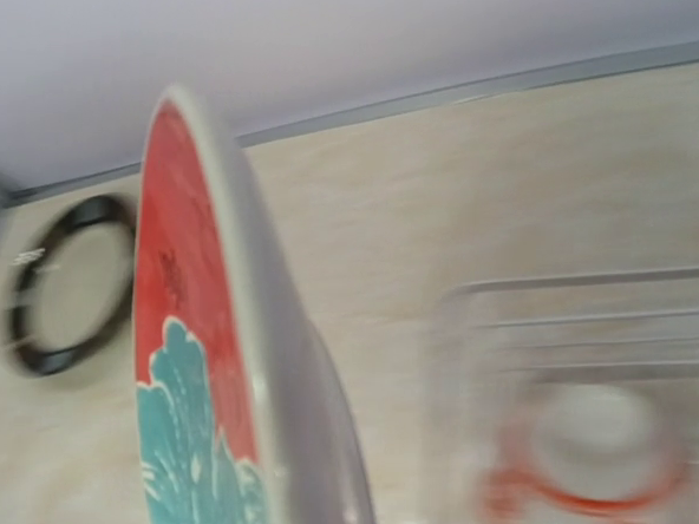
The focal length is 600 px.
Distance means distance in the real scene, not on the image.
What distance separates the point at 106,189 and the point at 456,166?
1.534 feet

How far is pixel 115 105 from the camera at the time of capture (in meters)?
0.663

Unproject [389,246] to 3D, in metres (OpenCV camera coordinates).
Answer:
(0.033, -0.013, 0.502)

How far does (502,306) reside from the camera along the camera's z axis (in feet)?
1.416

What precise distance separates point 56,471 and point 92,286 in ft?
0.651

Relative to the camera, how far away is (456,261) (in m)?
0.466

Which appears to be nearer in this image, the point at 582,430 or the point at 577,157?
the point at 582,430

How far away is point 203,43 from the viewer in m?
0.566

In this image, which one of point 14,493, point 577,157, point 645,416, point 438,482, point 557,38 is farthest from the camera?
point 14,493

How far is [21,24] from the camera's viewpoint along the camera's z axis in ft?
1.824

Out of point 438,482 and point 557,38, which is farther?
point 557,38

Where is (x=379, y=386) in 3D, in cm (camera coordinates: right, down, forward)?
(2.2, 9.3, 44.3)

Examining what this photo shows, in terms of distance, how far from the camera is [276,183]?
598 mm

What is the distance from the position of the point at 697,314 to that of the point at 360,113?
14.68 inches

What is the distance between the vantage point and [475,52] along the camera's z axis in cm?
54.0

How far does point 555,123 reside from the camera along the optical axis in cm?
48.8

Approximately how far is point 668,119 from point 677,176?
56 mm

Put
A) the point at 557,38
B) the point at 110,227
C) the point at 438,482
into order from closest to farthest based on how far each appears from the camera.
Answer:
the point at 438,482, the point at 557,38, the point at 110,227

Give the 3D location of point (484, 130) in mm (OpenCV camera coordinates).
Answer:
(119, -116, 517)

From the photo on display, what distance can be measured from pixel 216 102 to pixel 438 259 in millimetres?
324

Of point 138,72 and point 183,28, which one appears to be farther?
point 138,72

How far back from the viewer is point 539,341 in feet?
1.333

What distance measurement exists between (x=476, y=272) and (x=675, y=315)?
149 mm
